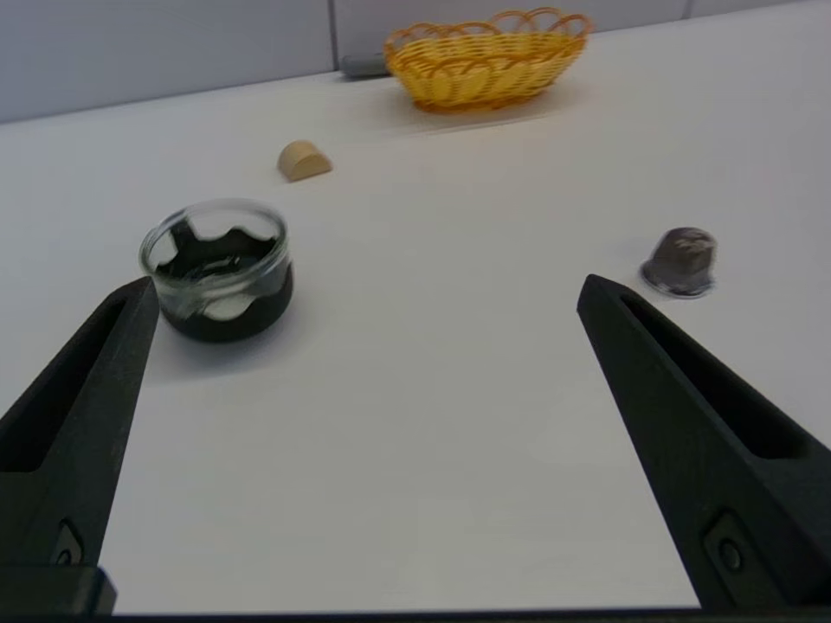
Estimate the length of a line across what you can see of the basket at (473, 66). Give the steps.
Physical span ≈ 15.9 cm
Edge pixels: (394, 74), (583, 48)
Apparent span = sqrt((583 - 394)^2 + (74 - 48)^2) = 191 px
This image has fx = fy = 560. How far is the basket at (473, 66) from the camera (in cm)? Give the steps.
Distance = focal length * physical span / apparent span = 560 * 15.9 / 191 = 46.6 cm
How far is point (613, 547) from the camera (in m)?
0.204
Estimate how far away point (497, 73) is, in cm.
46.2
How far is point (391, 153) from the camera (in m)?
0.448
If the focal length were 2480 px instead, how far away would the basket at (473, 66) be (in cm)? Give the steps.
Distance = focal length * physical span / apparent span = 2480 * 15.9 / 191 = 206.5 cm
